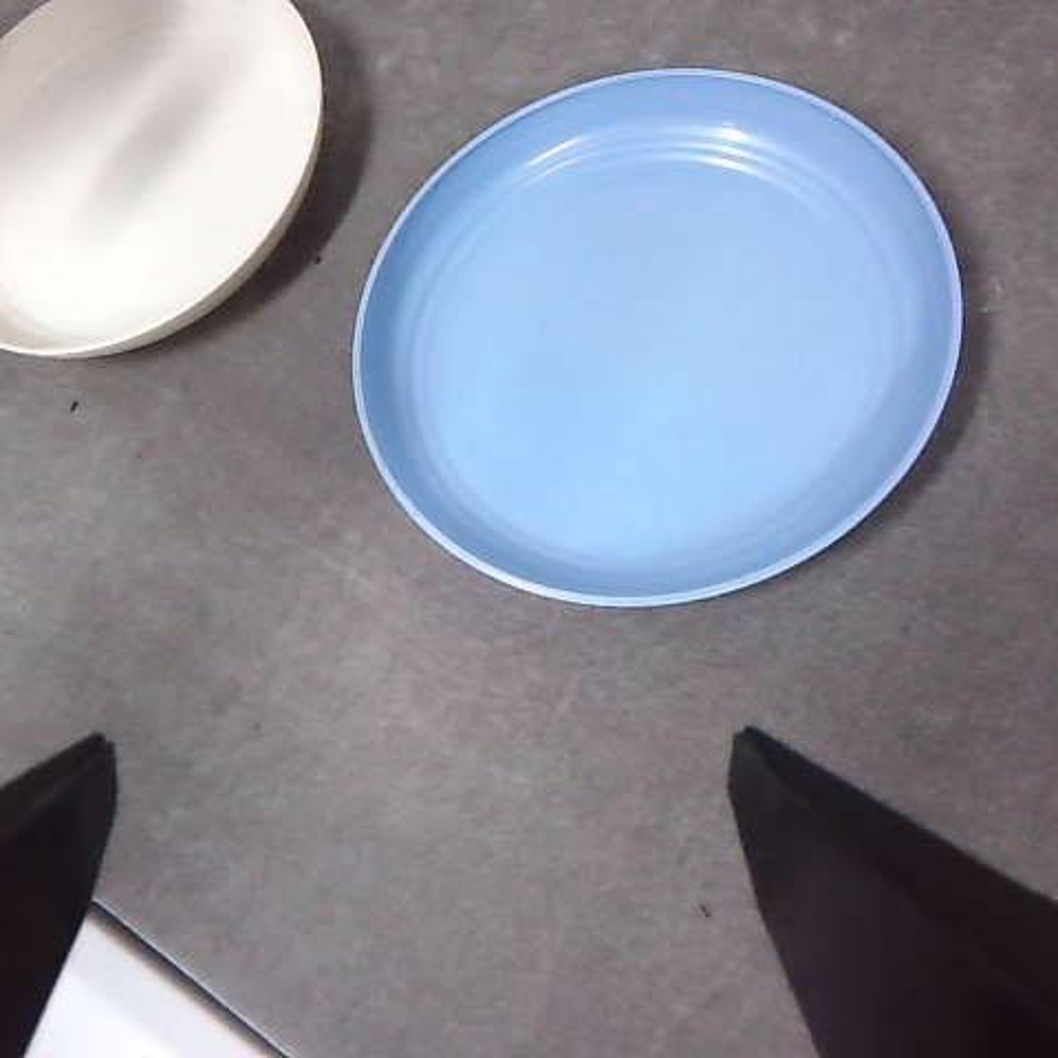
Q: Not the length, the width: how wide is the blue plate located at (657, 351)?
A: 19.7 cm.
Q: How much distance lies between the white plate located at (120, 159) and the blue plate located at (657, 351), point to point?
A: 26.5 cm.
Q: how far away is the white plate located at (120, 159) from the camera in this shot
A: 45.4 cm.
